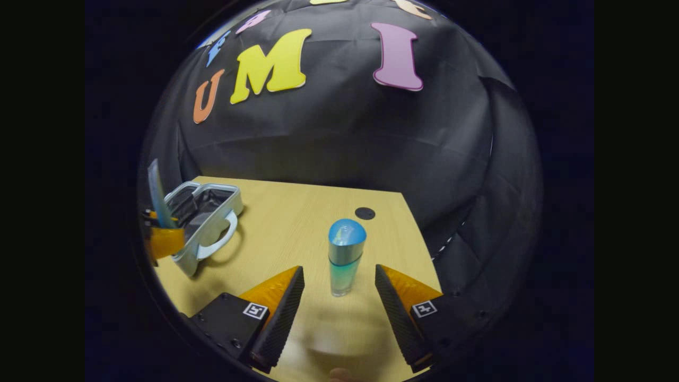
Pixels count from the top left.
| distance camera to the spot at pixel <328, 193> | 22.2 in. |
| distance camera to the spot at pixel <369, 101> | 16.9 in. |
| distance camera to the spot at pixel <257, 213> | 17.5 in. |
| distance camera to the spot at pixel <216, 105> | 19.4 in. |
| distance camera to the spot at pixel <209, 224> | 11.1 in. |
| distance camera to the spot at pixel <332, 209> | 19.0 in. |
